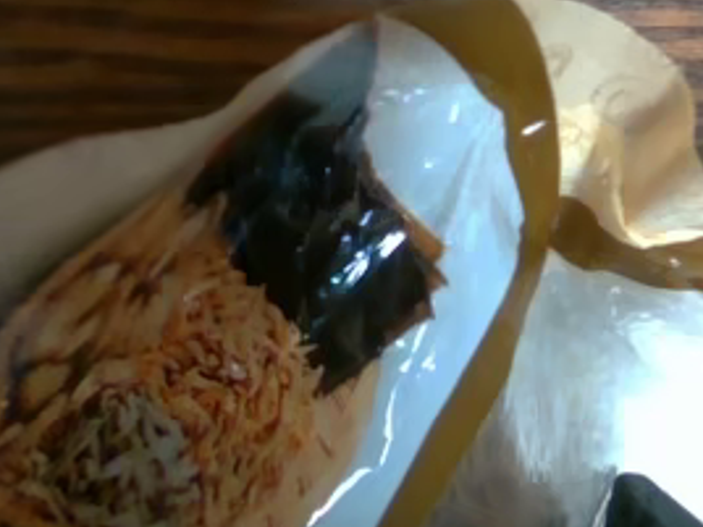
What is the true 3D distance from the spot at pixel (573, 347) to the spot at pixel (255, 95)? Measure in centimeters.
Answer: 4.2 centimeters.
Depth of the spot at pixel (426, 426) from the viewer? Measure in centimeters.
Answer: 8.2 centimeters.
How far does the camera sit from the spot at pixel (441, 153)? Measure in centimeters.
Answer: 7.6 centimeters.
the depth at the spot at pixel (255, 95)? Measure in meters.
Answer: 0.074 meters.
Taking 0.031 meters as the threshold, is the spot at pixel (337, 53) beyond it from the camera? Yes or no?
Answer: Yes.
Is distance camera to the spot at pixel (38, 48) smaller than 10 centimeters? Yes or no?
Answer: Yes.
